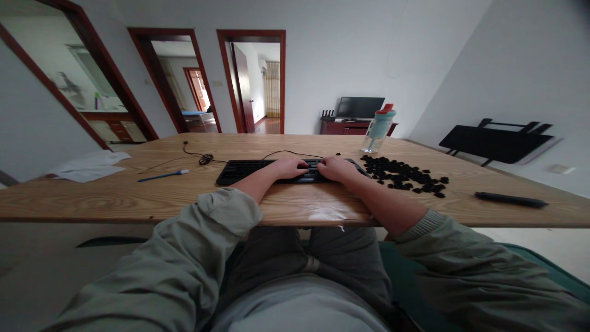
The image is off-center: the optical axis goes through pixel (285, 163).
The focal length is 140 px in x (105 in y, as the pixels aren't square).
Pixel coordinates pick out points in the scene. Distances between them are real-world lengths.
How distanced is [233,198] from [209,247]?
88 millimetres

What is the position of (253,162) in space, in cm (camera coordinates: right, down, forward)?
(-10.6, -0.5, 46.7)

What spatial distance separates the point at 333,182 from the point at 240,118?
2.73 m

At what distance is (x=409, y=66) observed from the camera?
182.2 centimetres

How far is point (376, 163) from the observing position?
50.2cm

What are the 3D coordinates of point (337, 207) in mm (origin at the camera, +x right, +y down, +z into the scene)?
(111, 123, 306)

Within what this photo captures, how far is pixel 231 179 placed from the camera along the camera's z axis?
15.22 inches

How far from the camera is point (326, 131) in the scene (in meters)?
2.38

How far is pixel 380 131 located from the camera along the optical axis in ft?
1.85

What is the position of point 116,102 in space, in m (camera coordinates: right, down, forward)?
(-2.766, -1.333, 2.323)

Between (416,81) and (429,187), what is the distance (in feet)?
8.54

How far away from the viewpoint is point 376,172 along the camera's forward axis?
0.44 m

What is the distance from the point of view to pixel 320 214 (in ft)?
0.95

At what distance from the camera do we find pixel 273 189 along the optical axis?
0.36m

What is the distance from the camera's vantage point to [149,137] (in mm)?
2295
